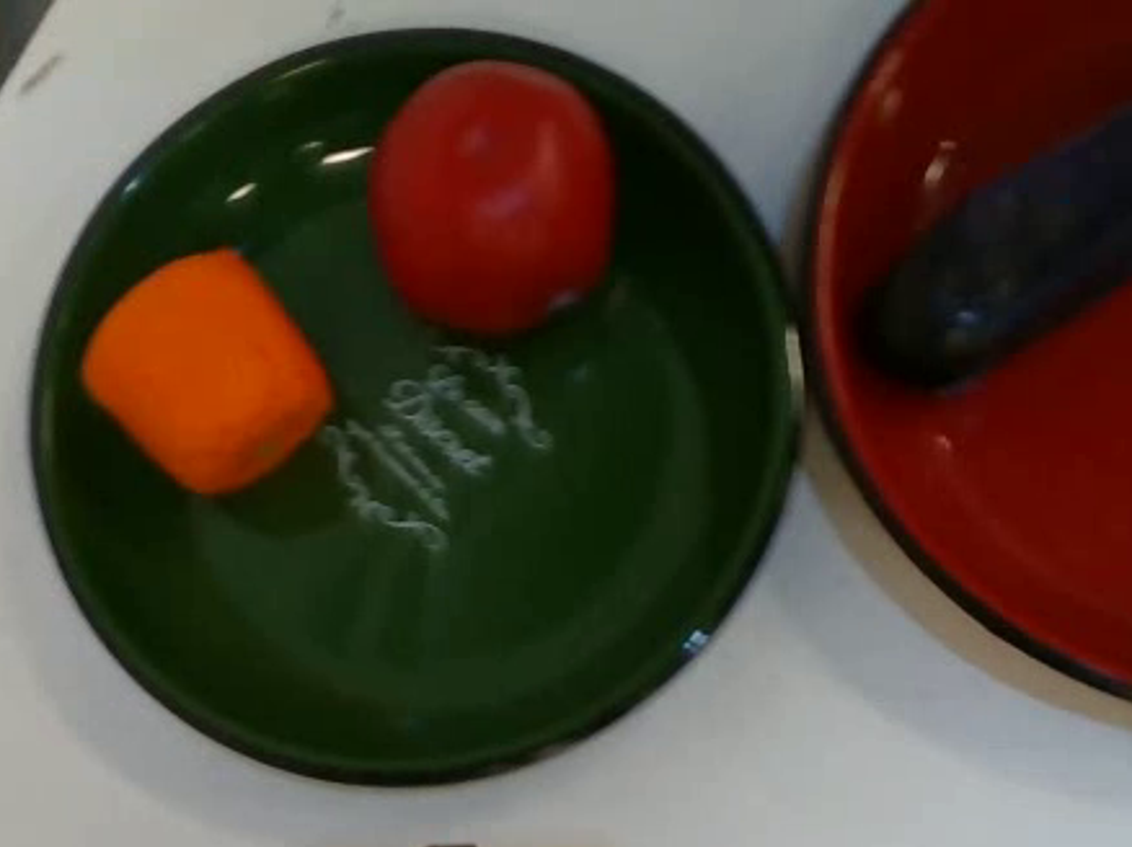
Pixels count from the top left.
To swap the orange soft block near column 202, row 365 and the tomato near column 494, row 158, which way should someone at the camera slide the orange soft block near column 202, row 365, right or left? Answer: right
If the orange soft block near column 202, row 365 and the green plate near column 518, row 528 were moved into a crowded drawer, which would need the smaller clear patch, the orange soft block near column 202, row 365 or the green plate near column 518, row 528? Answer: the orange soft block
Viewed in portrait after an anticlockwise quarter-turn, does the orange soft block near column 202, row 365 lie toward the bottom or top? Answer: bottom
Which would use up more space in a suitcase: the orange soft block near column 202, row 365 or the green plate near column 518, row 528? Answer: the green plate
